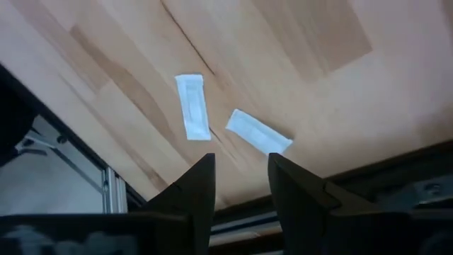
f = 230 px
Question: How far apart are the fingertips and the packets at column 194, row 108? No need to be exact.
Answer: 9 cm

